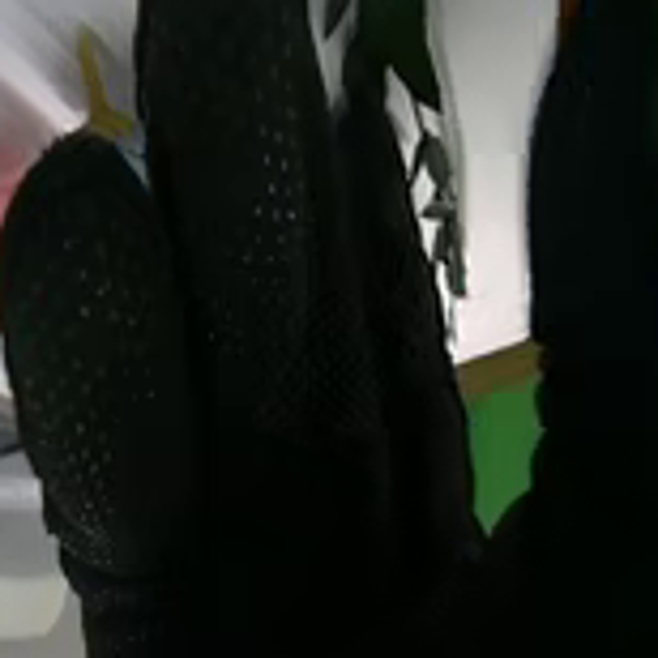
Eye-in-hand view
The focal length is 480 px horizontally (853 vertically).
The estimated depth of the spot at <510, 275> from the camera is 22.9 centimeters.
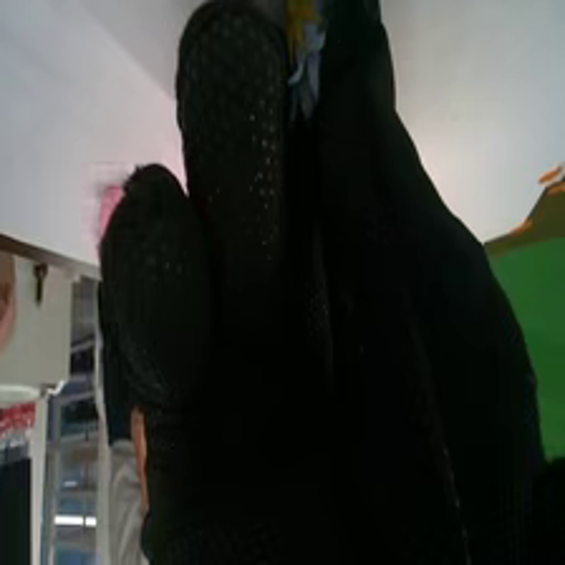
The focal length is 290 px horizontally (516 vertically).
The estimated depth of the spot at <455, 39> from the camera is 10.8 centimeters.
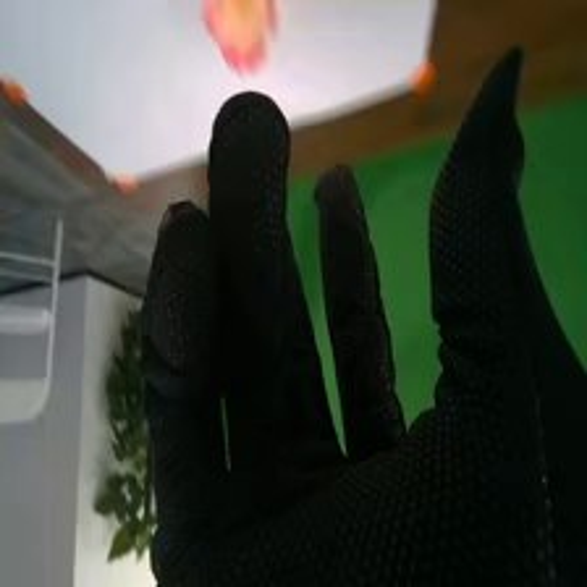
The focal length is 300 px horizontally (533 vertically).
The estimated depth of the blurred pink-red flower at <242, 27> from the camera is 17.5 centimeters.
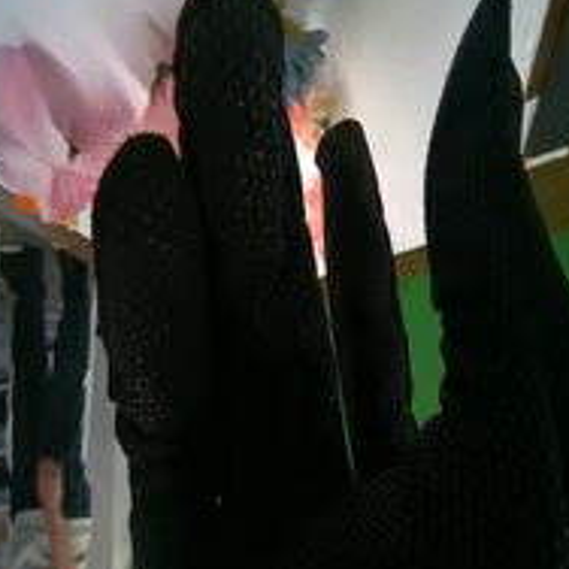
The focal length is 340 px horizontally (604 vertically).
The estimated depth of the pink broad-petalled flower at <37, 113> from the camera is 16.5 centimeters.
